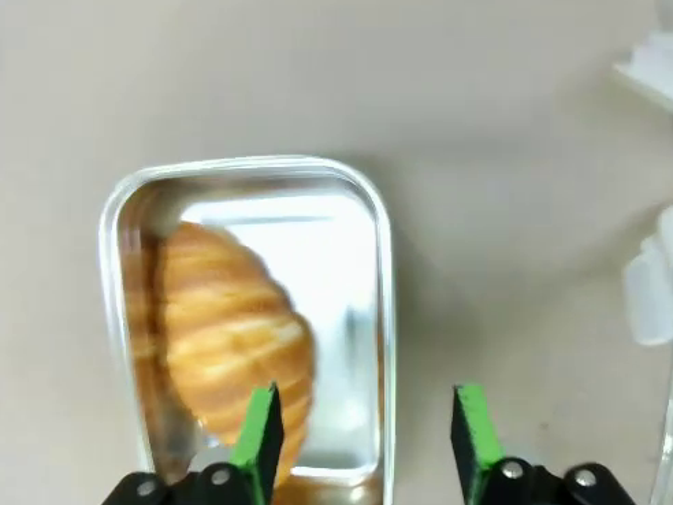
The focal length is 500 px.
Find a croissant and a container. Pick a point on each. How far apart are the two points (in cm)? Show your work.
Croissant: at (238, 338), depth: about 22.5 cm
Container: at (311, 215), depth: about 24.7 cm
Offset in the image plane: about 6.7 cm
Depth offset = 24.7 - 22.5 = 2.2 cm
Total distance = sqrt(offset in the image plane^2 + depth offset^2) = sqrt(6.7^2 + 2.2^2) = 7.1 cm
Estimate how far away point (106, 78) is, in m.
0.26
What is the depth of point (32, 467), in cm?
31.7
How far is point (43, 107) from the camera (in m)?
0.27
